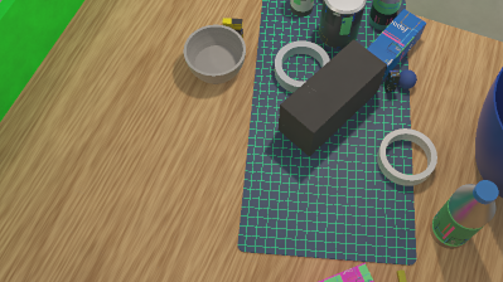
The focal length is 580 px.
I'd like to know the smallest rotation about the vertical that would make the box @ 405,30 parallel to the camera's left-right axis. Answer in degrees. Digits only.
49
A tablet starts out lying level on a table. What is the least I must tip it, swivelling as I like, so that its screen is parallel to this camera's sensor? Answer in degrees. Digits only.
26
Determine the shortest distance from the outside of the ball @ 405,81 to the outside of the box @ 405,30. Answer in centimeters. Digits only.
1.8
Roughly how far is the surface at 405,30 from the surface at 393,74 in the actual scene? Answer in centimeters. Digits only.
10.3
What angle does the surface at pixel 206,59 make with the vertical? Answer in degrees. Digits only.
90
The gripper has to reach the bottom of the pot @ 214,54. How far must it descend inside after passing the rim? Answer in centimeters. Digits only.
4.3
